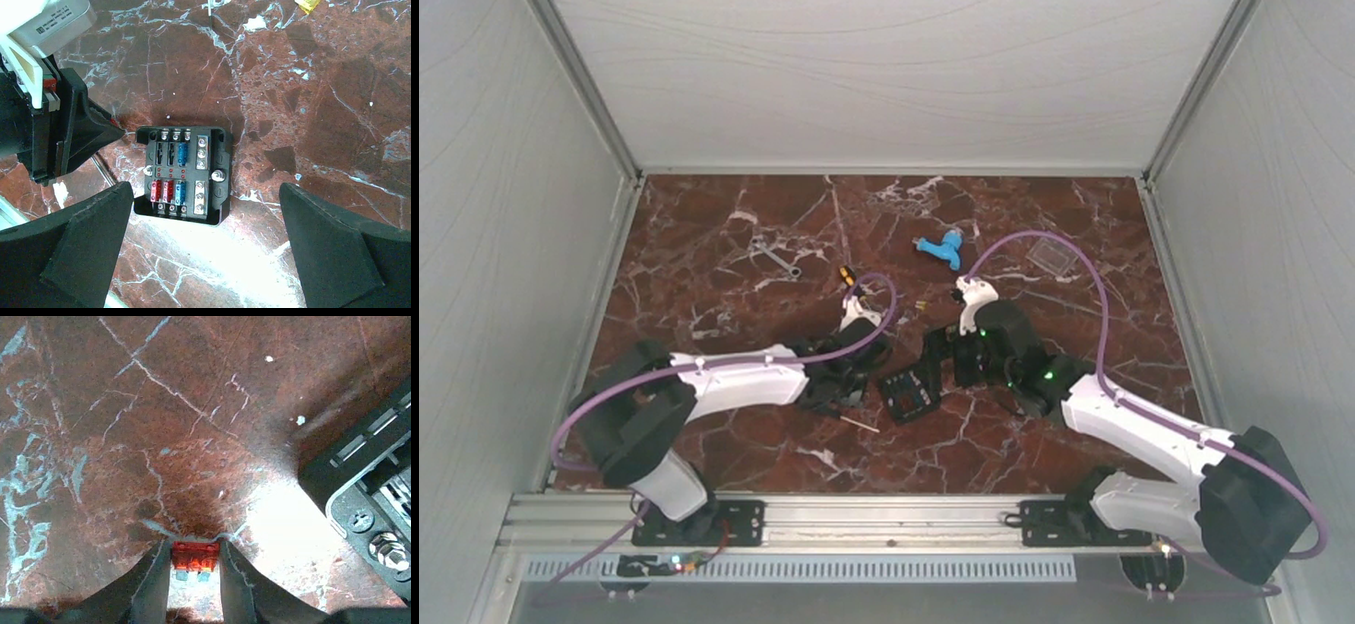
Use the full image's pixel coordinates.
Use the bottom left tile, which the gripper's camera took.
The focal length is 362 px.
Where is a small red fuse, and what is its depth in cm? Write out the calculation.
Pixel: (195, 556)
Endpoints: (195, 571), (195, 542)
Size in the image = 571 - 542 = 29 px
Actual size ≈ 1.2 cm
Depth = focal length · actual size / size in the image = 362 · 1.2 / 29 = 15.0 cm
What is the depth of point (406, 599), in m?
0.145
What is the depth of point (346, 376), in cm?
12.8
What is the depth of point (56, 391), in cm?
12.9
